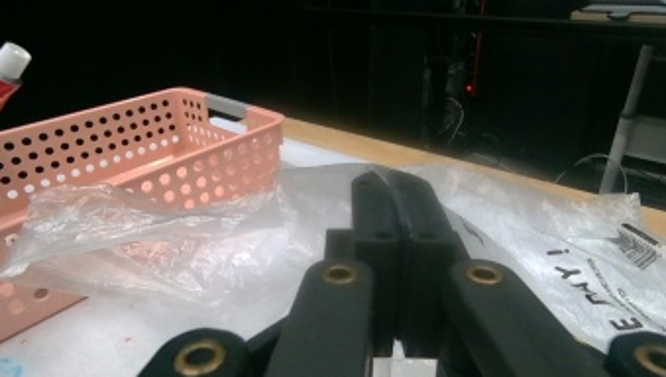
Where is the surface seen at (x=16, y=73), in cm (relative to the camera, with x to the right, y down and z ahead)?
(-19.1, -7.0, 26.7)

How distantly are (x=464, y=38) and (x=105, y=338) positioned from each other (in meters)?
1.984

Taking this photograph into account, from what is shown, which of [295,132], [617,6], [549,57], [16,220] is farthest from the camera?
[549,57]

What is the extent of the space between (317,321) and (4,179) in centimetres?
51.9

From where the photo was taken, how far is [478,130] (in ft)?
6.789

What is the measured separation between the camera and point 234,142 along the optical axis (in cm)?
38.0

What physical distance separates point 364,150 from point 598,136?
1.379 meters

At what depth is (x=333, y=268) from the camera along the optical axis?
7.4cm

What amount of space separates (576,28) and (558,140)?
0.924 m

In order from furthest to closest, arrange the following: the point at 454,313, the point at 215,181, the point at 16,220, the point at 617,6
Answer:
the point at 617,6 → the point at 215,181 → the point at 16,220 → the point at 454,313

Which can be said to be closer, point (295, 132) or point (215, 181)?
point (215, 181)

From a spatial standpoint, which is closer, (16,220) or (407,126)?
(16,220)

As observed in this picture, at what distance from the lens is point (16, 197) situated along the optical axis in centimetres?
44.7

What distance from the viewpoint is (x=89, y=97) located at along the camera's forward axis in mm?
1141

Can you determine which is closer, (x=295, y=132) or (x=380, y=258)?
(x=380, y=258)

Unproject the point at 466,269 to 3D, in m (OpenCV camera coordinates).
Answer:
(0.023, 0.014, 0.072)

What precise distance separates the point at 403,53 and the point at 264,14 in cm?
50.8

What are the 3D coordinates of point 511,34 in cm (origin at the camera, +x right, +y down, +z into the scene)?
(41.7, -36.0, 97.7)

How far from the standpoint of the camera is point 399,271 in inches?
3.21

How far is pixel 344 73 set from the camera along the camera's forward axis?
1506 millimetres

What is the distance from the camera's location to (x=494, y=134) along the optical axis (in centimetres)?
201.4

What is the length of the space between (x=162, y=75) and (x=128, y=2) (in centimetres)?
21.1

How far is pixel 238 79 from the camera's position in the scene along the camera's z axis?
161.6 centimetres
